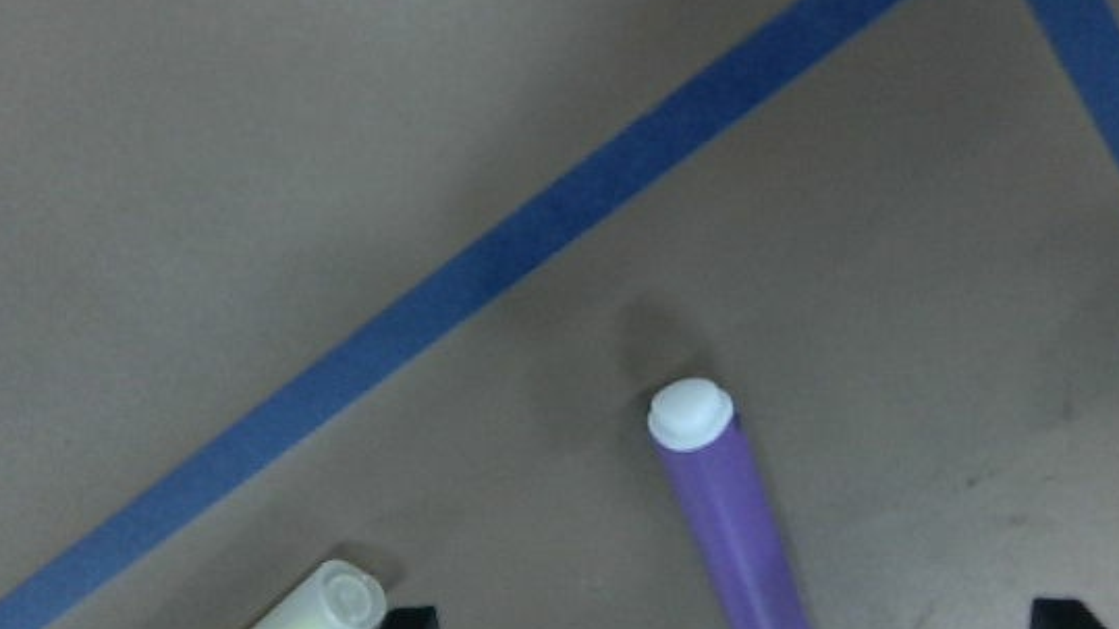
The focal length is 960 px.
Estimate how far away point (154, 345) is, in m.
0.16
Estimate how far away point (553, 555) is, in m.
0.19
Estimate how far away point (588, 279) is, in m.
0.16
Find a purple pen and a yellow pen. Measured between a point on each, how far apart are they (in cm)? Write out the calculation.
Purple pen: pixel (692, 420), depth ≈ 16.3 cm
Yellow pen: pixel (331, 611), depth ≈ 17.6 cm
Gap in the image plane ≈ 7.5 cm
Depth gap = 17.6 − 16.3 = 1.3 cm
Distance = √(gap in the image plane² + depth gap²) = √(7.5² + 1.3²) = 7.6 cm
